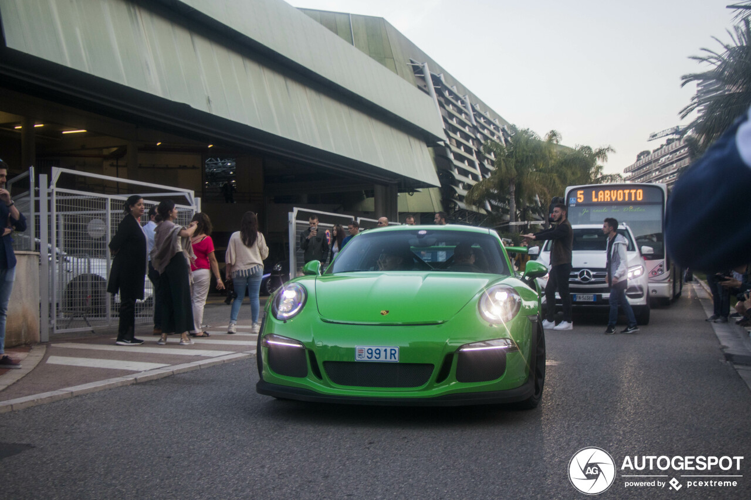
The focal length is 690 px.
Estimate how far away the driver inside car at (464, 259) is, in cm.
578.5
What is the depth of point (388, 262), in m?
5.805
